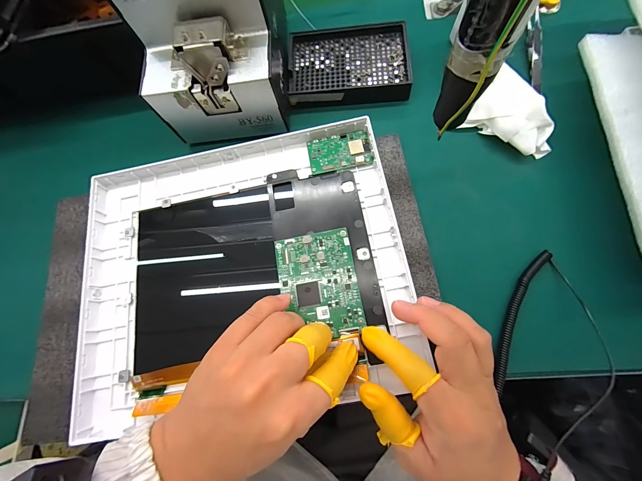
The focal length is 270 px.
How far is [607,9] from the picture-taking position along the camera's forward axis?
30.4cm

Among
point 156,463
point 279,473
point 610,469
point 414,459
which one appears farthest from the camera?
point 610,469

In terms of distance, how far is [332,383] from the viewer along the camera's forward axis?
173 mm

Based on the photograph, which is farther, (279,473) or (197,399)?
(279,473)

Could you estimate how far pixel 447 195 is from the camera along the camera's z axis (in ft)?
0.90

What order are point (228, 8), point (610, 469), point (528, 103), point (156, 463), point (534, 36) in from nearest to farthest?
point (156, 463) < point (228, 8) < point (528, 103) < point (534, 36) < point (610, 469)

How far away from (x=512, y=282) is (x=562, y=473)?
13.7 cm

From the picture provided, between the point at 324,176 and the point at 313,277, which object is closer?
the point at 313,277

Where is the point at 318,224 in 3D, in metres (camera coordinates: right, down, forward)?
(-0.003, -0.015, 0.260)

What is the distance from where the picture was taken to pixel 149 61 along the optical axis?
25.9 cm

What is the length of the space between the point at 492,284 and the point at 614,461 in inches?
19.89

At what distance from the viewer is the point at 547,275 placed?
247mm

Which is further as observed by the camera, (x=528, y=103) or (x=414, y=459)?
(x=528, y=103)

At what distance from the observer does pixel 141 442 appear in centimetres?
16.8

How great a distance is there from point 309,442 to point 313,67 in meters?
0.51

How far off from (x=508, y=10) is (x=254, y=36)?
0.21 meters

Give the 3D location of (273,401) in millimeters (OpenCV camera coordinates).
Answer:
(-27, 91, 153)

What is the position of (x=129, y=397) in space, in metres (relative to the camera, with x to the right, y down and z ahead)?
(-0.174, 0.143, 0.245)

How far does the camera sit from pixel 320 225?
259 mm

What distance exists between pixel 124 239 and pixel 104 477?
21.2cm

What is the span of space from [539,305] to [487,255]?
63 millimetres

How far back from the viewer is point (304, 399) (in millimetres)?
159

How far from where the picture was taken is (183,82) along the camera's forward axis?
245 millimetres
